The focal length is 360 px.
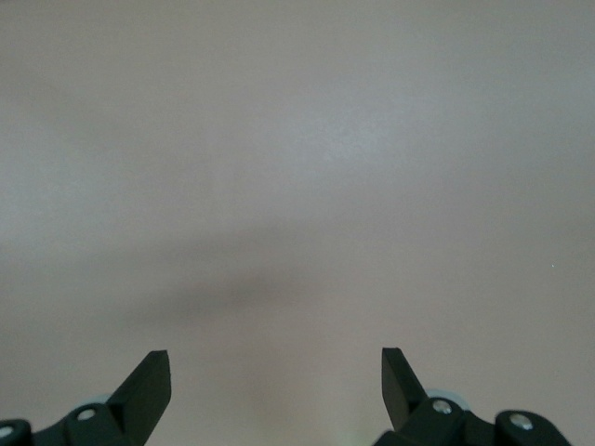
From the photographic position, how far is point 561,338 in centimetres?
64.0

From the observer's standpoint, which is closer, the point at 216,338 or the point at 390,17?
the point at 390,17

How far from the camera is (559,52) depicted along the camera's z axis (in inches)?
22.59

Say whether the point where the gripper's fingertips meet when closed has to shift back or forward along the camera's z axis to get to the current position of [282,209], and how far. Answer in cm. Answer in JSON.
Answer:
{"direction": "forward", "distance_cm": 44.8}

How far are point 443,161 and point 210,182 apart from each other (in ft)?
1.288

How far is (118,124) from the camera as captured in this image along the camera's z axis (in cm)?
59.4

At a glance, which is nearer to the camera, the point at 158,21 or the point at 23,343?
the point at 158,21

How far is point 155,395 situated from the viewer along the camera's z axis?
0.136 m

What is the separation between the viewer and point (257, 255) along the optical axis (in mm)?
623

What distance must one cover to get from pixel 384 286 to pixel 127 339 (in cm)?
46.9

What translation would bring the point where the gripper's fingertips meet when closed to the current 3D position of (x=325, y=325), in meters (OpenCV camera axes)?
(0.057, 0.120, 0.475)

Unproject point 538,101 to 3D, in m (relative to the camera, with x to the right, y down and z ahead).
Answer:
(0.392, -0.201, 0.584)

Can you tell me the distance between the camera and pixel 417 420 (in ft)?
0.332

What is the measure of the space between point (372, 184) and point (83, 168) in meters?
0.490

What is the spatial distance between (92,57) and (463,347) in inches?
31.69

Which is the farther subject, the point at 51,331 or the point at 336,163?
the point at 51,331

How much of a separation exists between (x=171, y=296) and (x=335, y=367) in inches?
12.56

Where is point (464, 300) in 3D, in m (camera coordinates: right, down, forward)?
(0.290, 0.134, 0.631)

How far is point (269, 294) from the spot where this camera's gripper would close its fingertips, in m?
0.474

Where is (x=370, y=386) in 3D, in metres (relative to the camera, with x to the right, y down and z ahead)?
(0.129, 0.295, 0.654)

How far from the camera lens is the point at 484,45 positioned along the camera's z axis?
22.56 inches

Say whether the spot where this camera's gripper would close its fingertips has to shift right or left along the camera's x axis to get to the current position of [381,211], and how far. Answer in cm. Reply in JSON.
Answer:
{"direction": "right", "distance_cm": 14.9}

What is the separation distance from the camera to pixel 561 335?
63.9 centimetres

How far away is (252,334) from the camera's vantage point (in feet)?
2.105

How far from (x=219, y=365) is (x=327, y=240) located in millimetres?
301
